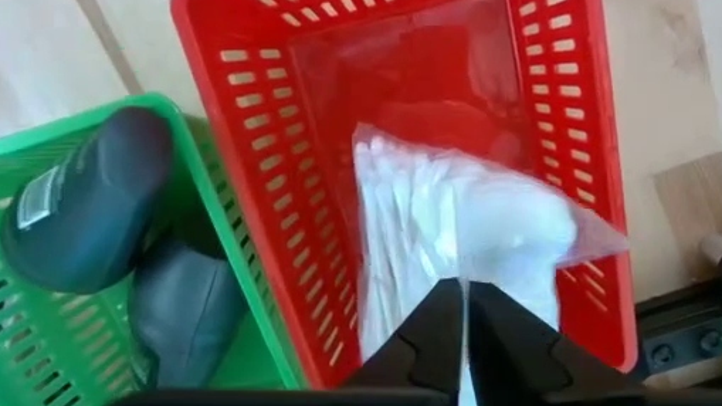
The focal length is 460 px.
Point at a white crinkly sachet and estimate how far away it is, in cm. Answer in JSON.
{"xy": [461, 243], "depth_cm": 12.3}
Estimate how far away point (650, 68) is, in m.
0.18
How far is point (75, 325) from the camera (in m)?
0.19
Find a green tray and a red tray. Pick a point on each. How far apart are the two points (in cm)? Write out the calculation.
Green tray: at (23, 371), depth ≈ 17.1 cm
Red tray: at (589, 172), depth ≈ 14.9 cm
Gap in the image plane ≈ 21.6 cm
Depth gap = 17.1 - 14.9 = 2.2 cm
Straight-line distance = √(gap in the image plane² + depth gap²) = √(21.6² + 2.2²) = 21.7 cm
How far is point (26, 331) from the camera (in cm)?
17.3
